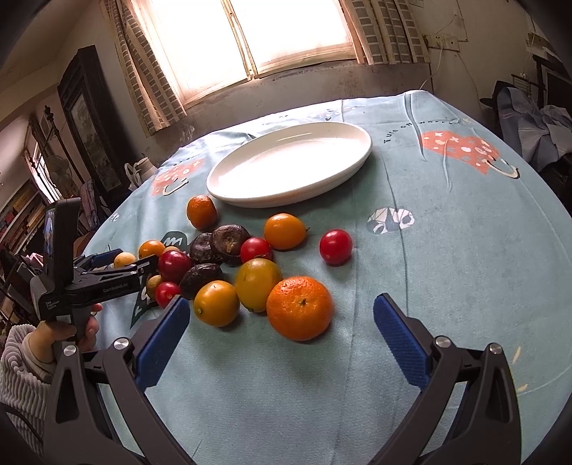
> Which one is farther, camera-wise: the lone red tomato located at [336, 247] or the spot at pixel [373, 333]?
the lone red tomato located at [336, 247]
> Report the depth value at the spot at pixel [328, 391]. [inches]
4 in
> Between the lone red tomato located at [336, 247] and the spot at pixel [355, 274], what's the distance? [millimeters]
27 mm
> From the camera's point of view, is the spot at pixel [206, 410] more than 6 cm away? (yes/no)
yes
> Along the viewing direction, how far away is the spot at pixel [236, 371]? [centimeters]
14 cm
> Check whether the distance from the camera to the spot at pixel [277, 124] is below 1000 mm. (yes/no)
yes
